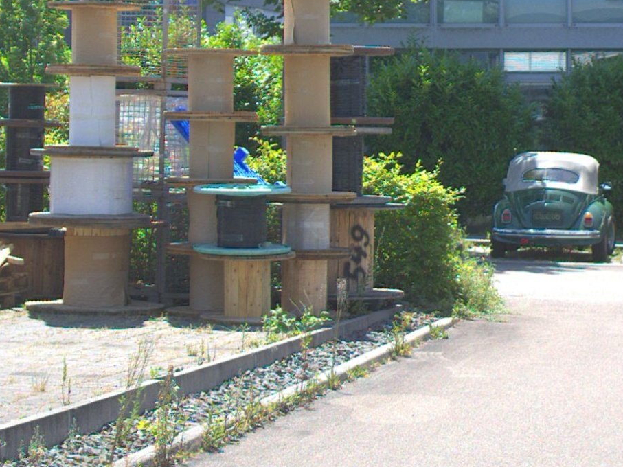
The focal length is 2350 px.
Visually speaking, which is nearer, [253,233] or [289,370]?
[289,370]

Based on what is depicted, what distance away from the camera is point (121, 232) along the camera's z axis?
1986 centimetres

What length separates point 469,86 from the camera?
37797 mm

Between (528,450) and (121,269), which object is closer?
(528,450)

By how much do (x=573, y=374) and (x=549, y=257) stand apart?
49.3ft

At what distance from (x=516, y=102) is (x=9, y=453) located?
91.0 feet

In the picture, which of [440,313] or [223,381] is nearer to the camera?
[223,381]

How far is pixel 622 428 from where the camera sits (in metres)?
13.6

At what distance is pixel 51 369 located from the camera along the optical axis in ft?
49.6

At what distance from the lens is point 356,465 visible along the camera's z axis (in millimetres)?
11994

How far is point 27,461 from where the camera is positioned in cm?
1077

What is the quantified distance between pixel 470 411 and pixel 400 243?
7.28m

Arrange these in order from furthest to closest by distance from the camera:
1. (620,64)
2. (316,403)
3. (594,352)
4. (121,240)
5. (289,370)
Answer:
1. (620,64)
2. (121,240)
3. (594,352)
4. (289,370)
5. (316,403)

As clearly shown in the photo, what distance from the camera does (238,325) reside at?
19.1 metres

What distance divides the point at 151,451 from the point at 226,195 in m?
7.33

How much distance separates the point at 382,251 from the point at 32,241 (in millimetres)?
3200

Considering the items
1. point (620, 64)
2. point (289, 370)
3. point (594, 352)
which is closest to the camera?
point (289, 370)

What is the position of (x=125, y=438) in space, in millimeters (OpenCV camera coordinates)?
(-975, 1066, 12367)

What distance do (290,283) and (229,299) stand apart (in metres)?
0.90

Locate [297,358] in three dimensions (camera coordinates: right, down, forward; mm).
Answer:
(-93, 853, 16226)

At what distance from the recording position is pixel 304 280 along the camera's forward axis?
65.3 feet

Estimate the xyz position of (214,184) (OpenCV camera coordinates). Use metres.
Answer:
(-0.81, -0.41, 19.68)

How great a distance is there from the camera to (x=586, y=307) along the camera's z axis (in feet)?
75.6
